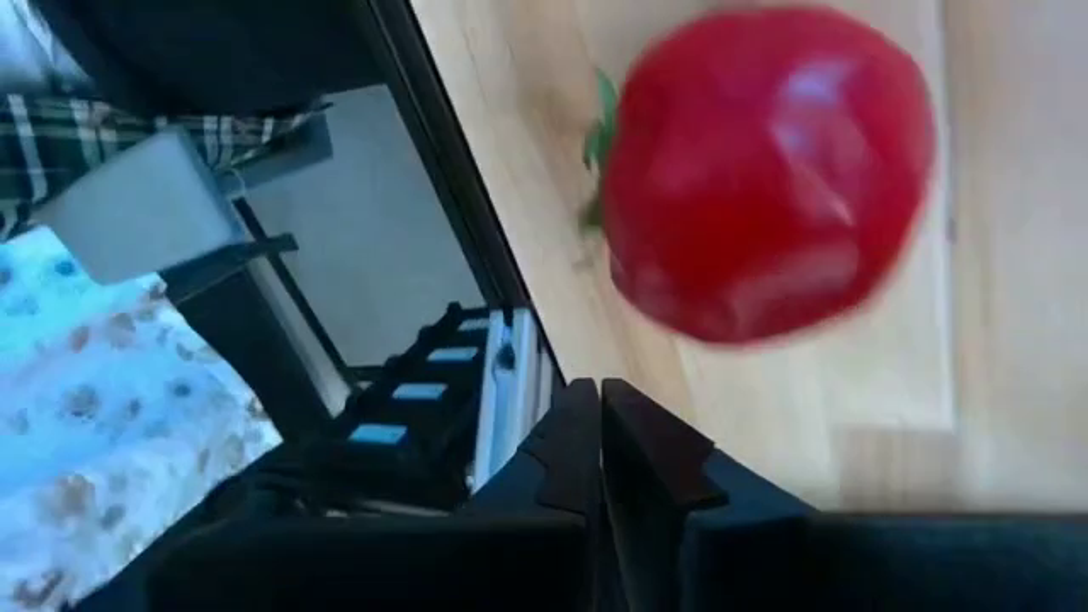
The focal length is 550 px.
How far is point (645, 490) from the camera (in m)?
0.07
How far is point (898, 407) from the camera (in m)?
0.17
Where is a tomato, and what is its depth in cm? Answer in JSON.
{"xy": [772, 145], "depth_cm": 8.6}
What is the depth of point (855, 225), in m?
0.09
